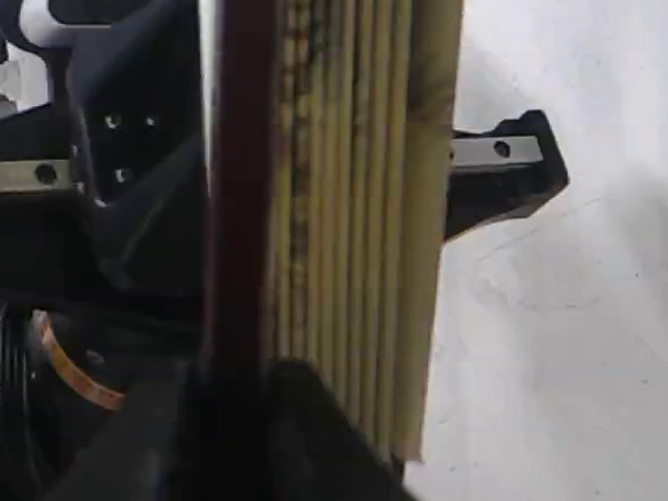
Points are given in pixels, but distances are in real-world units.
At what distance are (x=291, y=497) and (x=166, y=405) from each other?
0.02 metres

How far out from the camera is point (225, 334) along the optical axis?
0.348ft

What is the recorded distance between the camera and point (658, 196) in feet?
0.83

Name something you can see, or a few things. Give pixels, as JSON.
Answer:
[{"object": "stacked pleats", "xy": [367, 175]}]

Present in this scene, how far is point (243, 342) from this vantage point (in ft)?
0.35

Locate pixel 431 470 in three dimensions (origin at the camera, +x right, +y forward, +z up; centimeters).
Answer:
(3.4, 37.8, -7.8)

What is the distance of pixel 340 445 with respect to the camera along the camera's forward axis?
94mm

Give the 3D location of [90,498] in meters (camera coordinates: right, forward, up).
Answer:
(-0.019, 0.082, -0.020)

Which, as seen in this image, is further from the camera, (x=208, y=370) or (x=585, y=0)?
(x=585, y=0)

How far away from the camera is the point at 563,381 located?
30.0cm

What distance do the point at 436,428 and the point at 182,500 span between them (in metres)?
0.28

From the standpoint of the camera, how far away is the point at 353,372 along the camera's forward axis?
0.13 metres

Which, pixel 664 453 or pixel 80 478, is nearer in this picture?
pixel 80 478

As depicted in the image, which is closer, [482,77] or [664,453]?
[664,453]

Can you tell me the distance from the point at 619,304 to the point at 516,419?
0.215 ft

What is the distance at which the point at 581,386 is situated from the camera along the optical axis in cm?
29.3

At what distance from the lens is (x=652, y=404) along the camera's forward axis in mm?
269

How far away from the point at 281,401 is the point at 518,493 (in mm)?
241
